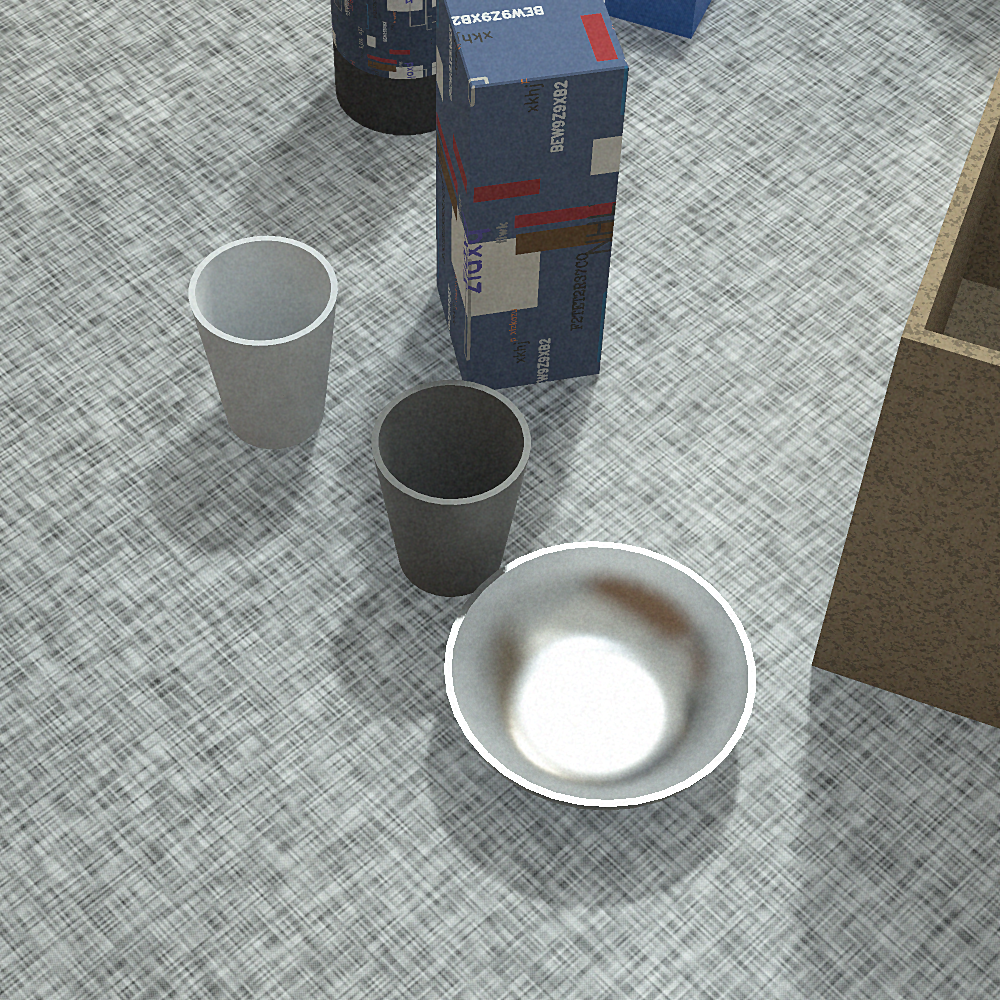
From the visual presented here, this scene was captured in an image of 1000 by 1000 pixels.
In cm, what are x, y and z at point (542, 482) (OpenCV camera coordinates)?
(2.0, -0.8, 96.2)

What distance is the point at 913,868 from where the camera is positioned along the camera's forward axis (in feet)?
2.774

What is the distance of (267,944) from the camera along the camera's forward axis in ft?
2.685

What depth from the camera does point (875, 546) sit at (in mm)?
824

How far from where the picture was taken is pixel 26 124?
109.9 centimetres

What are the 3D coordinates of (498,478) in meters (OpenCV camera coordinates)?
(-0.001, -0.010, 0.913)

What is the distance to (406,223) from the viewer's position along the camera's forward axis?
3.483ft

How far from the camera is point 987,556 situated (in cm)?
80.2

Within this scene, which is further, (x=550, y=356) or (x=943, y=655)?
(x=550, y=356)

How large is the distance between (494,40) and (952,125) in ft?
1.193

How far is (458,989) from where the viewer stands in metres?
0.809

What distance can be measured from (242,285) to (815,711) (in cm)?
32.7

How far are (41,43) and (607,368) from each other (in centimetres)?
38.7

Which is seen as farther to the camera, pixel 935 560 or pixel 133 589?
pixel 133 589

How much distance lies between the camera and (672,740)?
0.874 metres

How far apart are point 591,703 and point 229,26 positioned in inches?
19.08

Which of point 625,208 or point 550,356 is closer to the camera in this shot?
point 550,356
